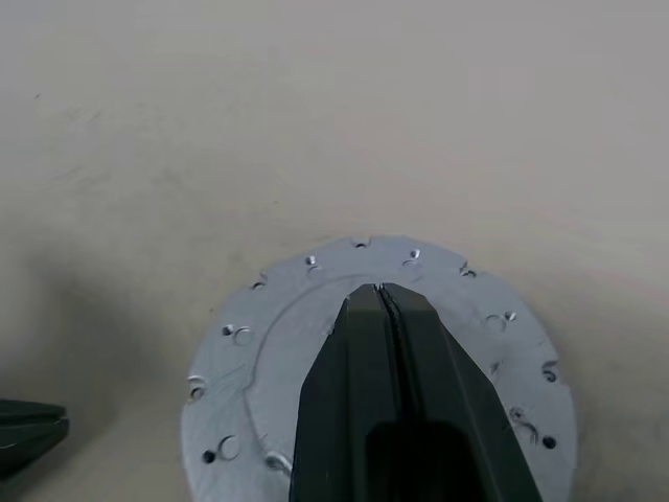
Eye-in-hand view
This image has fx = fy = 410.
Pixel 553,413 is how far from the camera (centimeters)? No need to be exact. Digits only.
9

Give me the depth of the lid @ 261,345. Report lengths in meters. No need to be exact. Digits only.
0.11

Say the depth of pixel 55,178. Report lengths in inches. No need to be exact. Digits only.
8

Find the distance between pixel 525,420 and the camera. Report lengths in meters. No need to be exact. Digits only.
0.09

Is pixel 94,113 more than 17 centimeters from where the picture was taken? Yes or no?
yes

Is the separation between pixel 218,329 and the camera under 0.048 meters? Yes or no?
no

